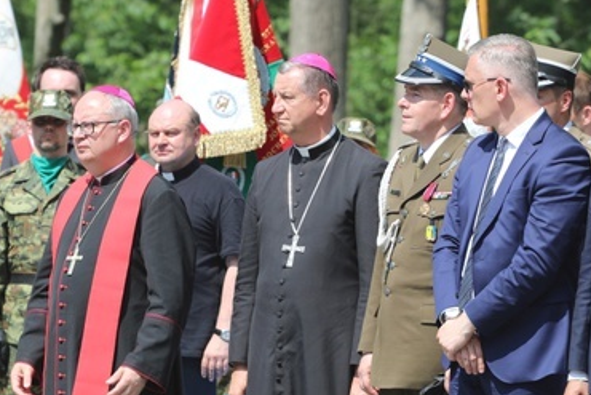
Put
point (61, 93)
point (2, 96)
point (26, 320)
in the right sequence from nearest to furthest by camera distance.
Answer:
1. point (26, 320)
2. point (61, 93)
3. point (2, 96)

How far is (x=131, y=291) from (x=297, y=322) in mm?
669

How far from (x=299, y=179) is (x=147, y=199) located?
71cm

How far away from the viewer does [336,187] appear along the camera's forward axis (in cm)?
1398

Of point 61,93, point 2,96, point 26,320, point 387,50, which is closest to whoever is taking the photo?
point 26,320

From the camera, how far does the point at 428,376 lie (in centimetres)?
1305

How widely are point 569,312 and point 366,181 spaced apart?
5.25ft

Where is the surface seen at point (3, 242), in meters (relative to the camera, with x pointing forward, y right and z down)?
(17.19, -1.44, 0.22)

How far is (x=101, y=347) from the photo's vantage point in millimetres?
13613

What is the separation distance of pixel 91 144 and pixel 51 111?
10.6ft

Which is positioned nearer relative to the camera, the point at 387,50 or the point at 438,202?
the point at 438,202

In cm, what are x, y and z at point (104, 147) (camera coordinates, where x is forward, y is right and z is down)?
(1387, -76, -20)

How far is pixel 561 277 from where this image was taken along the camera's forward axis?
494 inches

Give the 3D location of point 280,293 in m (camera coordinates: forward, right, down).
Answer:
(13.92, -0.06, 0.38)

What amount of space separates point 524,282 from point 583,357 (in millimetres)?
482

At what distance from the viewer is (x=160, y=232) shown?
1366cm

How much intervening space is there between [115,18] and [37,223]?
97.5 feet

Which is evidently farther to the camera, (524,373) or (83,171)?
(83,171)

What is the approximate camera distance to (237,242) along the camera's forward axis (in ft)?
53.4

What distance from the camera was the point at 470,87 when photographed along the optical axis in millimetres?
12679

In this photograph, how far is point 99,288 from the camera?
45.0ft

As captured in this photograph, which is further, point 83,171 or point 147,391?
point 83,171

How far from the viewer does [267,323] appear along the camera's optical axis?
1400cm
